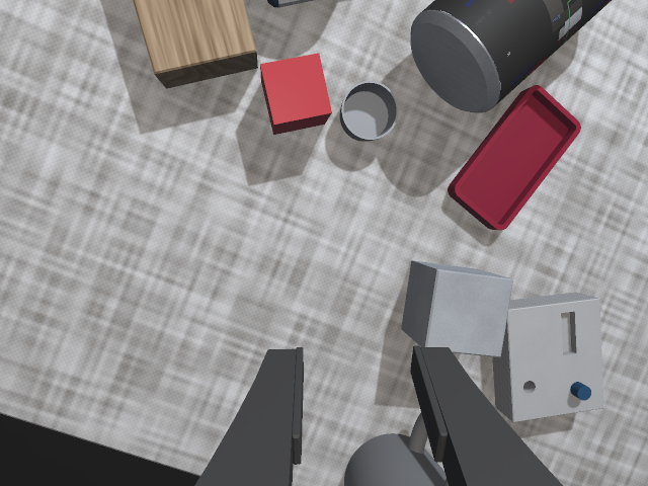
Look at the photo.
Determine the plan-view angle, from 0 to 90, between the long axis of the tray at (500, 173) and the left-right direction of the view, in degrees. roughly 52 degrees
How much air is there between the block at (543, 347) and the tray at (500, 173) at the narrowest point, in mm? roughly 49 millimeters
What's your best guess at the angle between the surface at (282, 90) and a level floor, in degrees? roughly 0 degrees
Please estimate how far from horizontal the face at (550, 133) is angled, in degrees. roughly 0 degrees
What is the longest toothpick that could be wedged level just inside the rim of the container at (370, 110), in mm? roughly 32 millimeters
